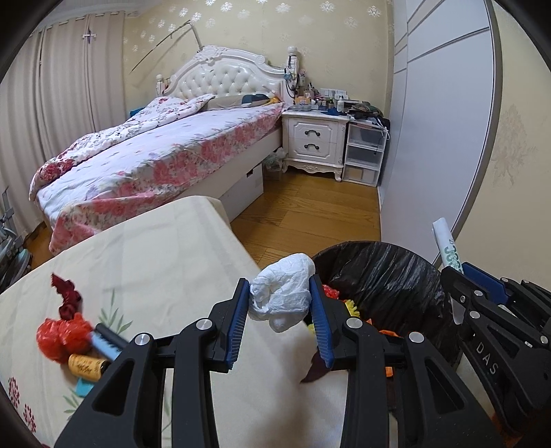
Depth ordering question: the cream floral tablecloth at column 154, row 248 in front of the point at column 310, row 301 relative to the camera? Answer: No
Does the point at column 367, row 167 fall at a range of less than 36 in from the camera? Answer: No
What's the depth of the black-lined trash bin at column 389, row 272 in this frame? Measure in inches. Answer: 12.3 in
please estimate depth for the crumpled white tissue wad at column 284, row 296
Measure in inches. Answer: 4.1 in
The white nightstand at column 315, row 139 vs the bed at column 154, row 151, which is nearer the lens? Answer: The bed
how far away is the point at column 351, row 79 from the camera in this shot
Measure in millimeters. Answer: 1485 mm
